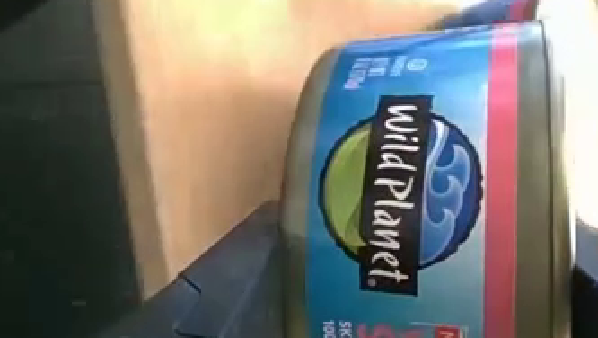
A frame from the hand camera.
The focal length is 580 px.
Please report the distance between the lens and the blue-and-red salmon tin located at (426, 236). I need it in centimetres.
7.9 cm.
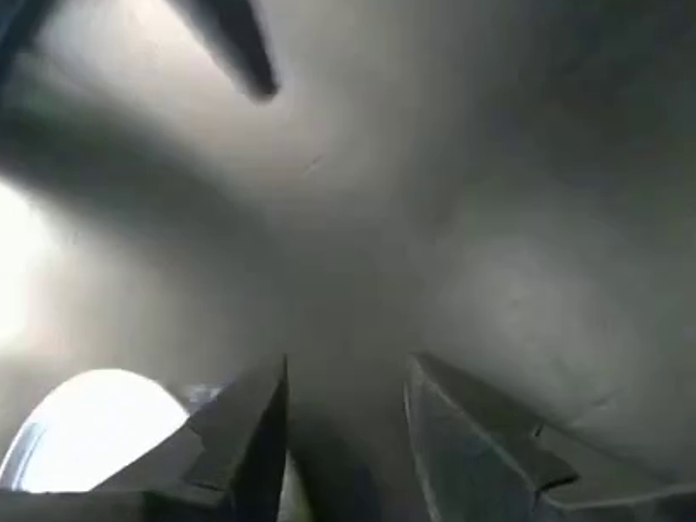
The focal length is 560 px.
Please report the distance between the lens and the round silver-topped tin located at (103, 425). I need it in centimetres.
15.3 cm.
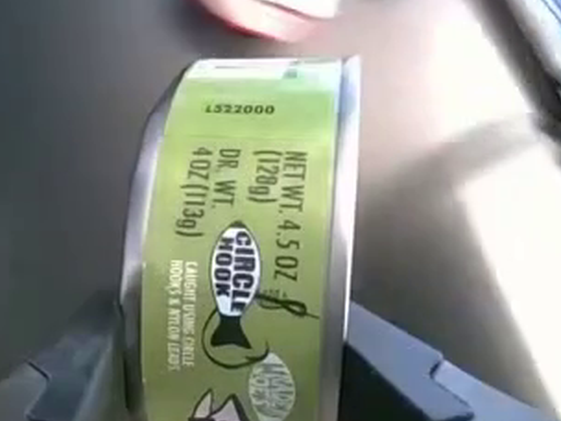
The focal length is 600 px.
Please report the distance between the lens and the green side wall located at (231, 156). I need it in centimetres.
8.7 cm.
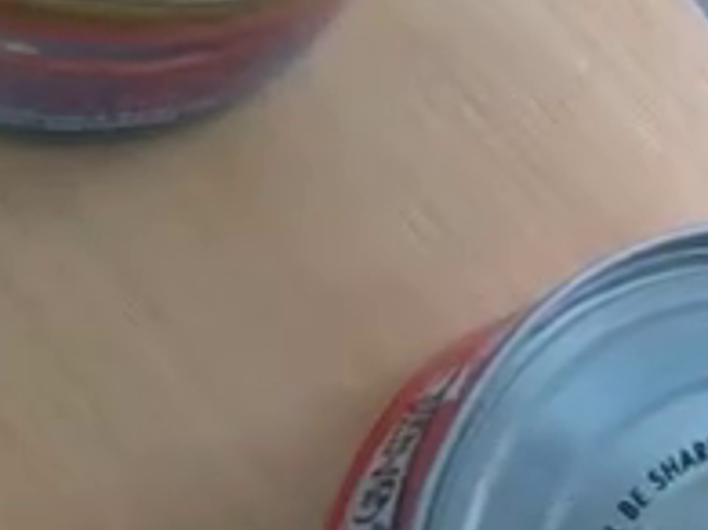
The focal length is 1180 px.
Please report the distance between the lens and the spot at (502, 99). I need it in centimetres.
16.3 cm.
